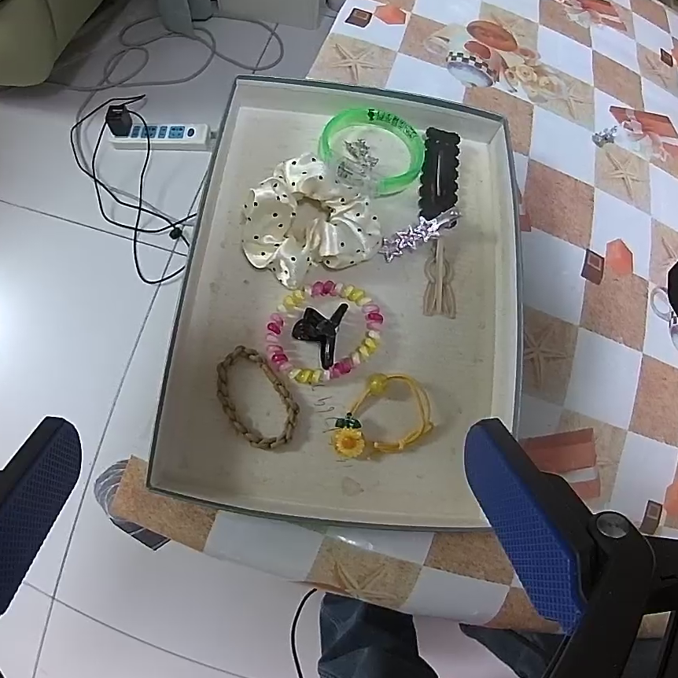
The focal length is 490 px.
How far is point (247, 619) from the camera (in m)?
0.722
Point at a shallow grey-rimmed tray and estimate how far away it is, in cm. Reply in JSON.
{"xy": [465, 359], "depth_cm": 30.0}
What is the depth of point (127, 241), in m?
0.959
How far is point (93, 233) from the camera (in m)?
0.967
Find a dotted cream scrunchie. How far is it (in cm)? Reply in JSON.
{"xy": [277, 242], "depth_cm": 29.7}
